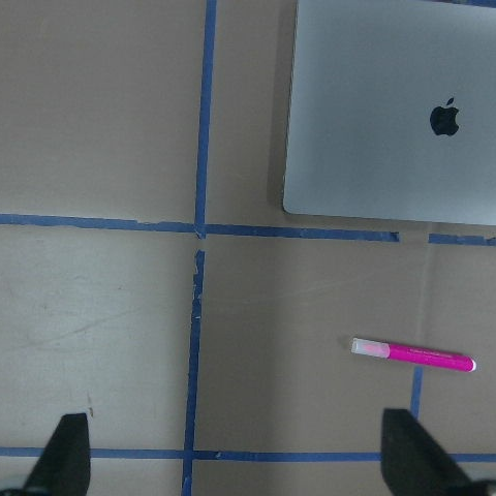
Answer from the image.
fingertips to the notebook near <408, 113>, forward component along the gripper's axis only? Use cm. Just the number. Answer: 32.7
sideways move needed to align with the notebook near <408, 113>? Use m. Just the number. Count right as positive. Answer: 0.198
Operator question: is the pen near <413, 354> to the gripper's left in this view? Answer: no
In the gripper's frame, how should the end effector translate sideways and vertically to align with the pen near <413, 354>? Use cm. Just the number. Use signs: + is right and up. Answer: 21.5, -8.8
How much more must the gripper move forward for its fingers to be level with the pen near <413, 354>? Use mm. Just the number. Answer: 329
